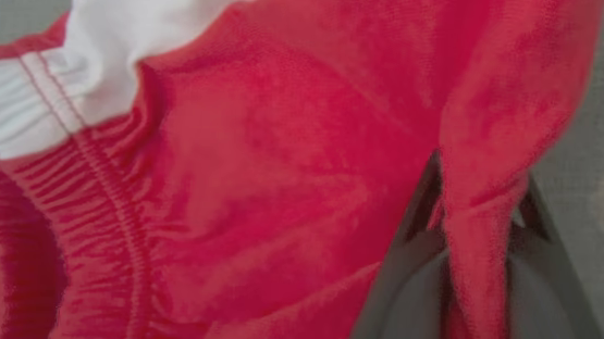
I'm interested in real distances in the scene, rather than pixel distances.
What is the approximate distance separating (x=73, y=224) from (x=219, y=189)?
0.038 metres

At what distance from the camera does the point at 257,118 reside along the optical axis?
4.99 inches

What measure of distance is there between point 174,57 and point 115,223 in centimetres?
4.4

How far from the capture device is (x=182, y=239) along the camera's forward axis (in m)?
0.141

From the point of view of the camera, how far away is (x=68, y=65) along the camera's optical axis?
0.435 ft

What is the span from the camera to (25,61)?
0.132m

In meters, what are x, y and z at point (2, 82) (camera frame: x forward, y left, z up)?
(0.132, 0.062, 0.019)

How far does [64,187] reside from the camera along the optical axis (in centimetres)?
14.2

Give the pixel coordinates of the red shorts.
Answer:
(281, 160)

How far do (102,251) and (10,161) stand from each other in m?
0.029

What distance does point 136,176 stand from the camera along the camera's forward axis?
0.468 feet

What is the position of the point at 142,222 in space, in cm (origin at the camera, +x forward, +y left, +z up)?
(14.5, 3.7, -1.2)

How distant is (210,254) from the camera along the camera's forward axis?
0.449ft

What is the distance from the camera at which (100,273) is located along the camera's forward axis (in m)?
0.149
